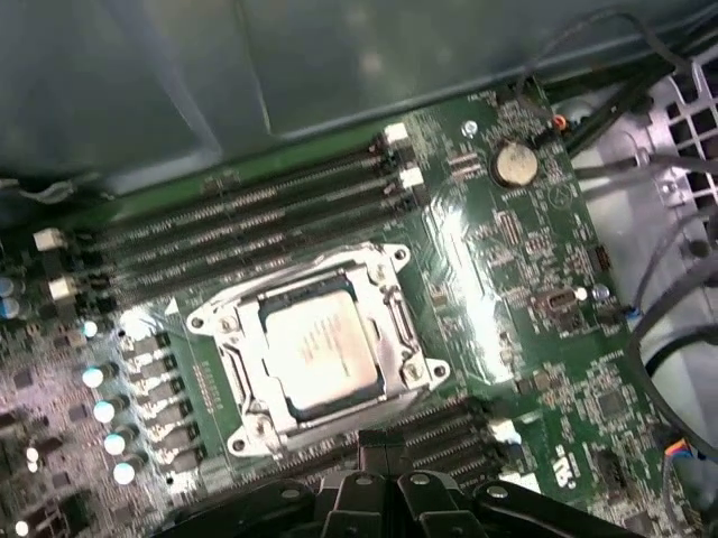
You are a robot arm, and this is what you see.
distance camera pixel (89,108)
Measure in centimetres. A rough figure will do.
13
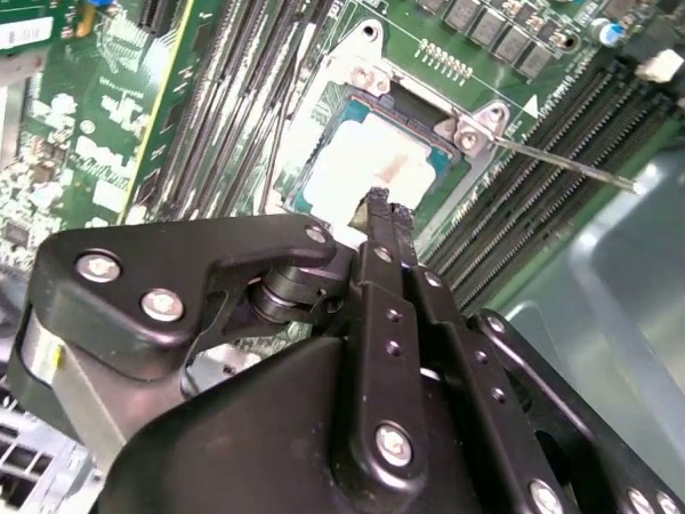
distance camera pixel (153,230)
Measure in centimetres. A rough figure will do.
8
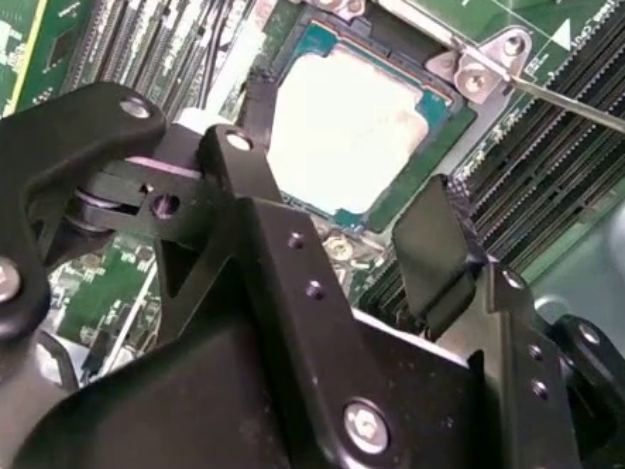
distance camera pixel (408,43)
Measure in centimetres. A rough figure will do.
15
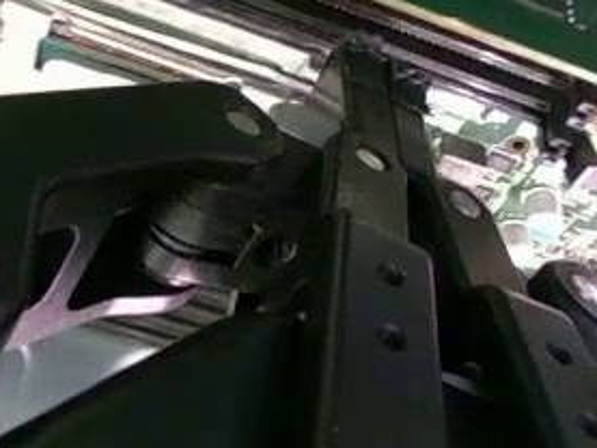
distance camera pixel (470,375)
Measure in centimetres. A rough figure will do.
10
